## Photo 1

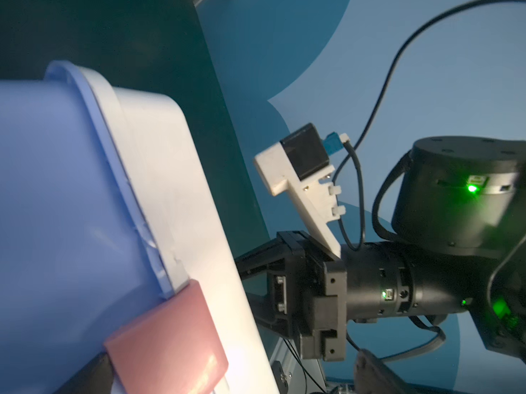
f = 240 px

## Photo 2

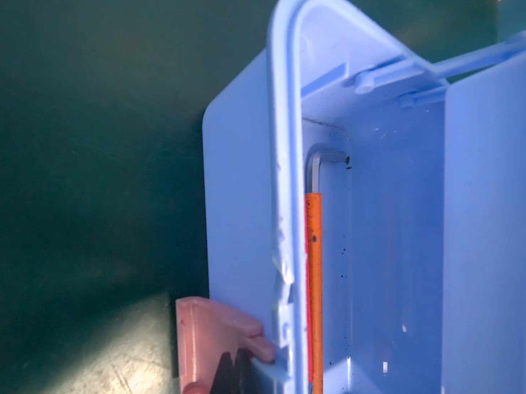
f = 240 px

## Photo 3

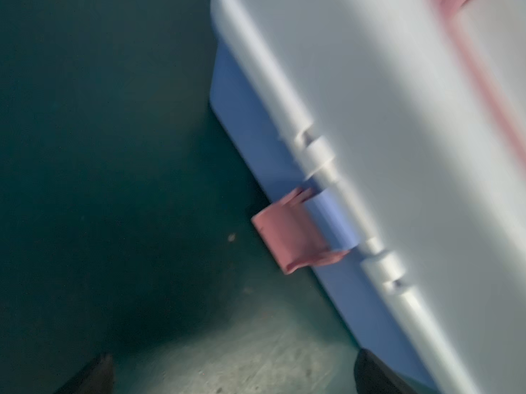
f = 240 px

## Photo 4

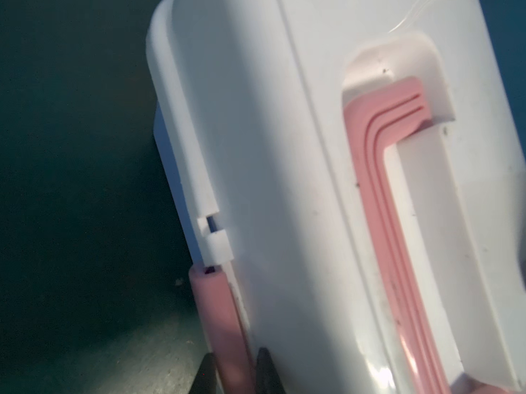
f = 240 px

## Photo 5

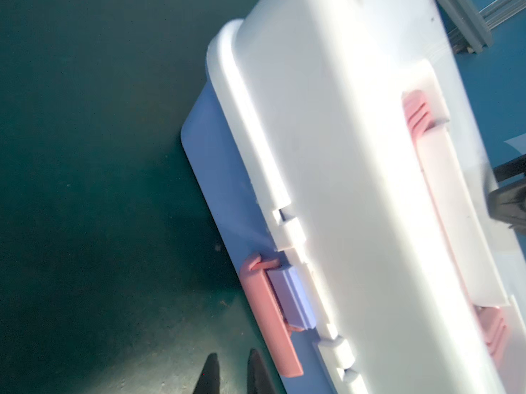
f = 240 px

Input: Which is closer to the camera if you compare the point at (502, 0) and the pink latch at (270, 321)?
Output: the pink latch at (270, 321)
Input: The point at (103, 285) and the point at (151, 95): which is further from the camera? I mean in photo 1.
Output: the point at (151, 95)
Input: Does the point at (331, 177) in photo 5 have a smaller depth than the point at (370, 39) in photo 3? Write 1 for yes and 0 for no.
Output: 0
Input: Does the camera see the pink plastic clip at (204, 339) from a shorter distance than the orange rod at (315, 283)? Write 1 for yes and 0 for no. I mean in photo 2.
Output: 1
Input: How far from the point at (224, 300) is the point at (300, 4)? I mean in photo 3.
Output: approximately 0.157m
